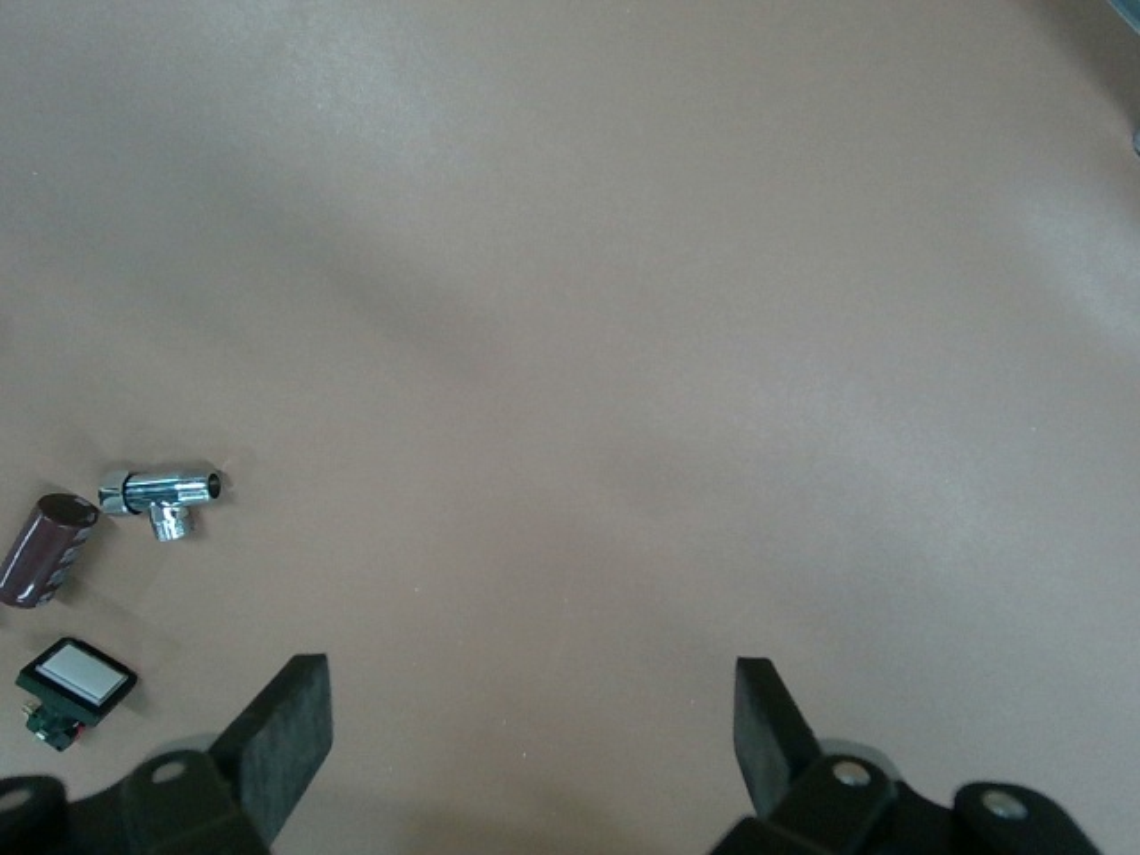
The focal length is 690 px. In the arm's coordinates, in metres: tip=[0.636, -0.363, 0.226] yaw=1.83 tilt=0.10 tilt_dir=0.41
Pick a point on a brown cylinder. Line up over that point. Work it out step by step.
Brown cylinder: at (48, 549)
Going straight down, the gripper lands at: (551, 467)
Offset right in the picture: about -0.278 m
Offset up in the picture: about -0.036 m
Picture right, in the arm's axes = (cos(yaw), sin(yaw)) = (cos(1.83), sin(1.83)) = (-0.256, 0.967)
Picture up, in the arm's axes = (-sin(yaw), cos(yaw)) = (-0.967, -0.256)
Move = offset right * picture right + offset up * picture up = -0.278 * (-0.256, 0.967) + (-0.036) * (-0.967, -0.256) = (0.106, -0.260) m
Target = tip + move = (0.636, -0.363) + (0.106, -0.260) = (0.742, -0.623) m
Length of the move = sqrt(0.106^2 + (-0.260)^2) = 0.281 m
Lined up before moving (within 0.02 m)? 0.281 >= 0.02, so no
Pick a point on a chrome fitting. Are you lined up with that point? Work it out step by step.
Chrome fitting: at (166, 497)
Going straight down, the gripper lands at: (551, 467)
Offset right in the picture: about -0.211 m
Offset up in the picture: about -0.008 m
Picture right, in the arm's axes = (cos(yaw), sin(yaw)) = (cos(1.83), sin(1.83)) = (-0.256, 0.967)
Picture up, in the arm's axes = (-sin(yaw), cos(yaw)) = (-0.967, -0.256)
Move = offset right * picture right + offset up * picture up = -0.211 * (-0.256, 0.967) + (-0.008) * (-0.967, -0.256) = (0.062, -0.202) m
Target = tip + move = (0.636, -0.363) + (0.062, -0.202) = (0.698, -0.565) m
Length of the move = sqrt(0.062^2 + (-0.202)^2) = 0.211 m
Lined up (within 0.02 m)? 0.211 >= 0.02, so no
